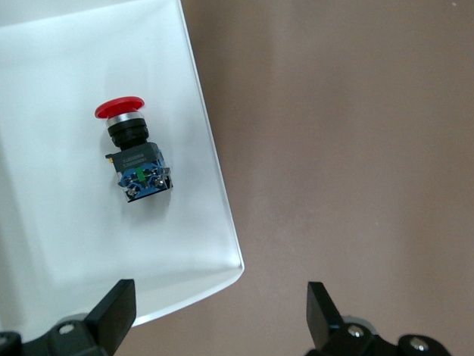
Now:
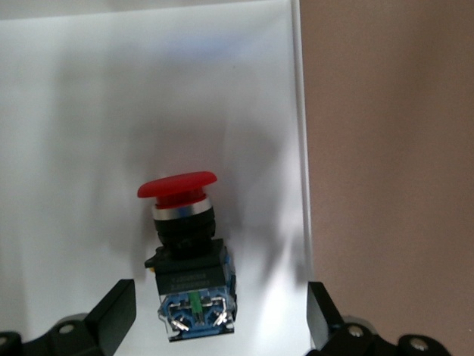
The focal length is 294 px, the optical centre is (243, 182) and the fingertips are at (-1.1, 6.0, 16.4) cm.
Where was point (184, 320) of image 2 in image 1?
[135, 188]
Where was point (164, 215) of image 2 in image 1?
[111, 122]
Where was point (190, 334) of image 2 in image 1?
[140, 195]
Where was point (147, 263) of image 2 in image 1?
[107, 156]
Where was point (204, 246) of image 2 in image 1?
[140, 139]
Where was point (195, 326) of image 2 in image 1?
[143, 189]
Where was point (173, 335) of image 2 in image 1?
[129, 199]
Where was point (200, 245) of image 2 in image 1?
[137, 139]
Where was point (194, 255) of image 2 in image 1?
[135, 145]
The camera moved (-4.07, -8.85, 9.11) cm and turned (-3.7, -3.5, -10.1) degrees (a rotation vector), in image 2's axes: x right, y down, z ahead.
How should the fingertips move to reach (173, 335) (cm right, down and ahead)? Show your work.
Same point in image 1: (129, 199)
Lens distortion: small
With the camera's turn undone = (129, 199) rotated by (3.7, 3.5, 10.1) degrees = (150, 162)
Shift in y = 162 - 335 = -173 px
Pixels from centre = 162 - 182 = -20 px
Depth = (focal length * move down - pixels from centre * move ahead) / shift = (294 * (-8.85) - (-20) * 9.11) / (-173) = (-2601.9 - (-182.2)) / (-173) = -2419.7 / (-173) = 14.0 cm
Right of the camera = (x - centre x) * depth / focal length = (173 - 243) * 14.0 / 294 = -3.3 cm
Down from the camera = (y - centre y) * depth / focal length = (335 - 182) * 14.0 / 294 = 7.3 cm
Offset = (right, down, depth) - fingertips = (-3.3, 7.3, 14.0) - (-1.1, 6.0, 16.4) = (-2.2, 1.3, -2.4) cm
Would the fingertips close on that exact spot? maybe
